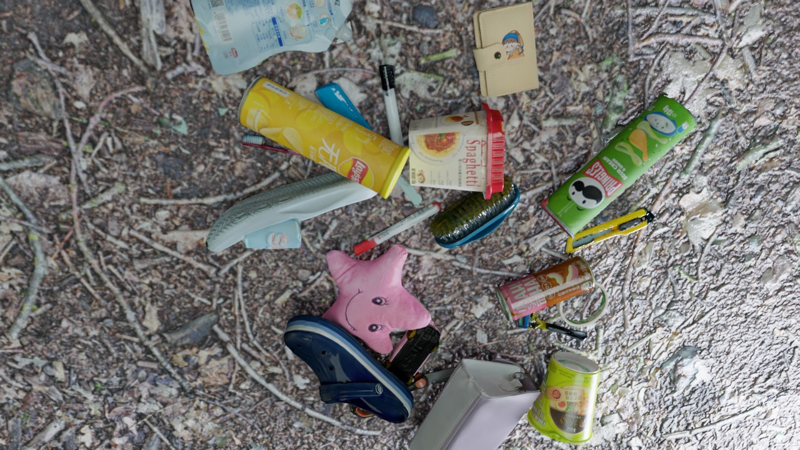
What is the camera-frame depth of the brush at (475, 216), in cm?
84.8
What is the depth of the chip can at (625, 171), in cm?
83.8
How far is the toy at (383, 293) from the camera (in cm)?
85.6
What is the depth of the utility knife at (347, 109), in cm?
80.4
